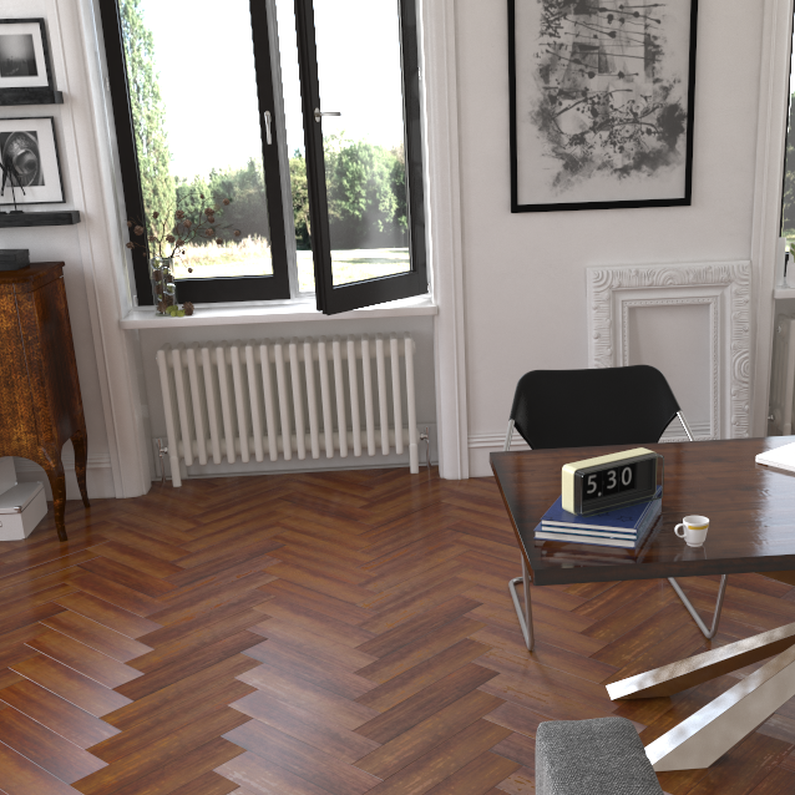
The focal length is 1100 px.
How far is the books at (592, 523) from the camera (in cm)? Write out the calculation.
Opposite edges: (544, 513), (658, 512)
Actual size ≈ 30.3 cm
Apparent size = sqrt((658 - 544)^2 + (513 - 512)^2) = 114 px
Distance = focal length * actual size / apparent size = 1100 * 30.3 / 114 = 292.4 cm
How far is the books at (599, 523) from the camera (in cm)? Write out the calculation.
Opposite edges: (541, 518), (651, 519)
Actual size ≈ 29.3 cm
Apparent size = sqrt((651 - 541)^2 + (519 - 518)^2) = 110 px
Distance = focal length * actual size / apparent size = 1100 * 29.3 / 110 = 293.0 cm
